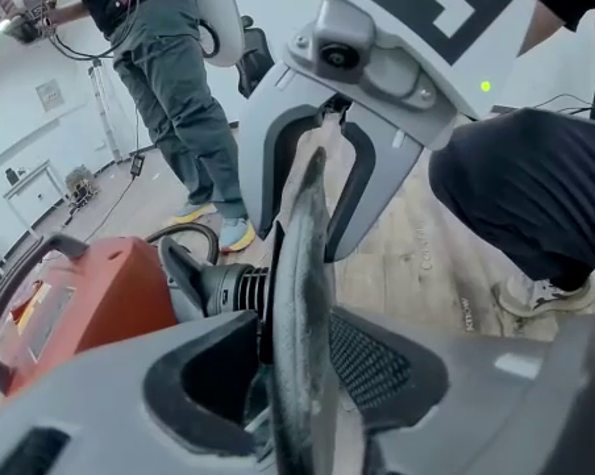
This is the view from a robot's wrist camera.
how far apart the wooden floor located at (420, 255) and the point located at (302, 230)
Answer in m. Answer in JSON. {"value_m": 0.586}
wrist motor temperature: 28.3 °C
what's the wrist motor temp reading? The wrist motor is reading 28.3 °C.
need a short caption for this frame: Wrist-camera view of grey gripper jaws around a thin grey object, with a red case-like item at the left and people standing nearby.
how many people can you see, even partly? Two people are partly visible.
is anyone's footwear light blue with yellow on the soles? Yes, the person at the upper left has light blue shoes with yellow soles.
